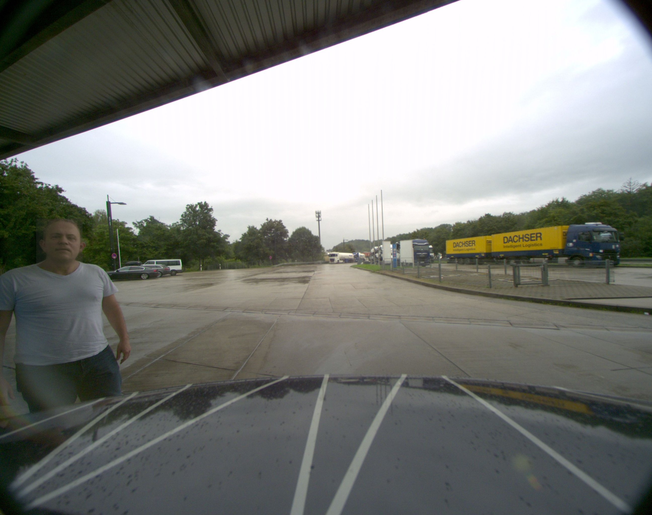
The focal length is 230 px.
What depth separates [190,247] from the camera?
136ft

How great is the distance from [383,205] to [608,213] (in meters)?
34.8

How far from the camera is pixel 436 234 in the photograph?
215 ft

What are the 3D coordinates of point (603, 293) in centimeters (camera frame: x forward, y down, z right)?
(772, 113, 930)

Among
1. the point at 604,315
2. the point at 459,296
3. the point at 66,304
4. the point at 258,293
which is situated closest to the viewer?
the point at 66,304

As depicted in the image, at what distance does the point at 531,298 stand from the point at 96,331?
10.2 metres

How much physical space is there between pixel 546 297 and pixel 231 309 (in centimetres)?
1048

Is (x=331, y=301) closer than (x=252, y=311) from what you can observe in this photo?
No

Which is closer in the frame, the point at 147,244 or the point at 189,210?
the point at 147,244

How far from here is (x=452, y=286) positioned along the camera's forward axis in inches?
423

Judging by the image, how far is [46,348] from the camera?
137cm

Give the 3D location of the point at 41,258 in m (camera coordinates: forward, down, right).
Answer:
(1.38, -0.01, -1.72)

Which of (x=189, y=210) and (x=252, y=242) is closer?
(x=189, y=210)

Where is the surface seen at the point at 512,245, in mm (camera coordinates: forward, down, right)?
(26652, -1660, 21589)

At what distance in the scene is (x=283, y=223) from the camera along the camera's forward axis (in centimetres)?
6373

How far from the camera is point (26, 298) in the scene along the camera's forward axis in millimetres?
1390

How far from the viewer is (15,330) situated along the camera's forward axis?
4.26 feet

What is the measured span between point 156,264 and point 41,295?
3155 centimetres

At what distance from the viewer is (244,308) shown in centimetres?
780

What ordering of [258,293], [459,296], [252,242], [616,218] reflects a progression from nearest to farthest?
[459,296] → [258,293] → [616,218] → [252,242]

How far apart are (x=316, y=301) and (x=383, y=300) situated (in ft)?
8.36

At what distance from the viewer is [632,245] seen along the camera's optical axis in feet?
98.1

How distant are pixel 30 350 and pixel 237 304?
743 cm
